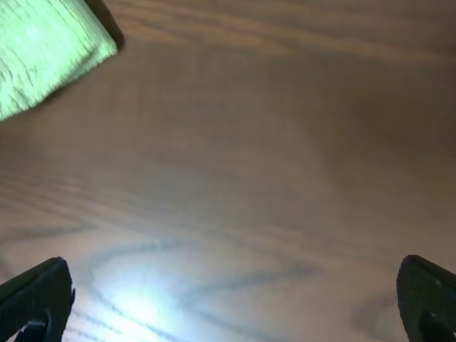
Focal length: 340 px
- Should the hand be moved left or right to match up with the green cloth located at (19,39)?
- Should be left.
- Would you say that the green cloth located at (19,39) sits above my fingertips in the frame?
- Yes.
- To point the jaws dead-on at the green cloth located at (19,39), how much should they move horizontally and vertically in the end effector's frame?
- Go 0.195 m to the left and 0.044 m up.
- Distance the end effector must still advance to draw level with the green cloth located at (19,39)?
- Around 0.252 m to go.
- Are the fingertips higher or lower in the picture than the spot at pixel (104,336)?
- In the picture, the fingertips appear higher than the spot at pixel (104,336).
